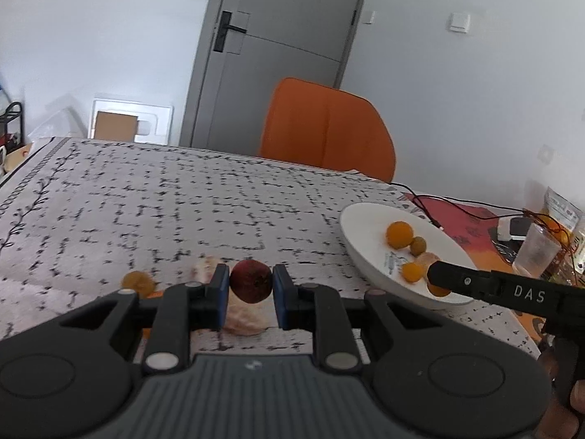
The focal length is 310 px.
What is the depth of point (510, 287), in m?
0.117
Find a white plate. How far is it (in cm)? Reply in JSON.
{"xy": [363, 223], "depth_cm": 38.8}
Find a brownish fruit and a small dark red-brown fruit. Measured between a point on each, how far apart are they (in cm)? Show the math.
Brownish fruit: pixel (419, 246), depth: about 36.9 cm
Small dark red-brown fruit: pixel (251, 283), depth: about 13.3 cm
Offset in the image plane: about 22.7 cm
Depth offset = 36.9 - 13.3 = 23.6 cm
Distance = sqrt(offset in the image plane^2 + depth offset^2) = sqrt(22.7^2 + 23.6^2) = 32.7 cm
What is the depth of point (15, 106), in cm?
132.4
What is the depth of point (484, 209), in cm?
74.6
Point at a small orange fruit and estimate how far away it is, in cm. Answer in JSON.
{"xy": [398, 233], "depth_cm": 37.5}
